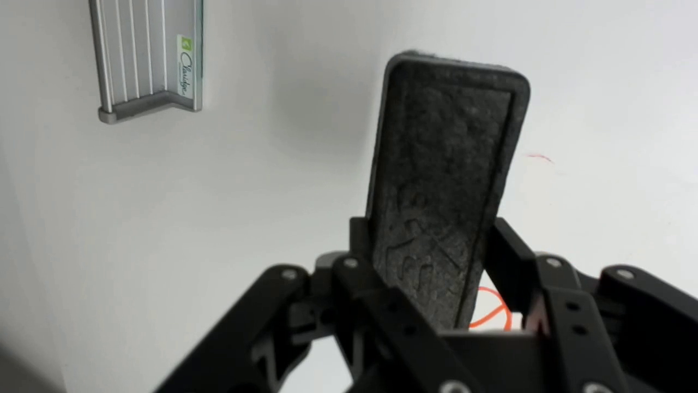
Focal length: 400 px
### which one is more distant point (643,293) or point (408,96)
Point (408,96).

### Point (17,165) vs point (276,121), which is nearer the lens?
Point (276,121).

### How far is point (548,69) away from point (17,165)?
About 22.5 inches.

### Is distance camera to point (576,293) smaller than 2 inches? Write 1 for yes and 0 for no.
0

### dist point (276,121) to point (408,96)?
About 8.7 inches.

